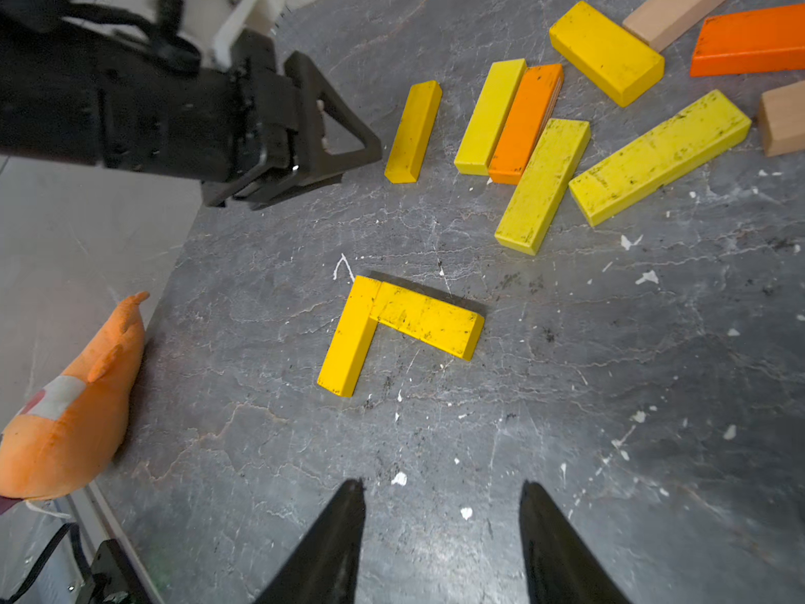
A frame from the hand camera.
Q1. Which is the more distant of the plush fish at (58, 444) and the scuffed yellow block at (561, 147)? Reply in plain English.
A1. Of the plush fish at (58, 444) and the scuffed yellow block at (561, 147), the more distant from the viewpoint is the plush fish.

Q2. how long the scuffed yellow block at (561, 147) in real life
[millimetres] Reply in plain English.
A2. The longest measurement of the scuffed yellow block at (561, 147) is around 95 millimeters.

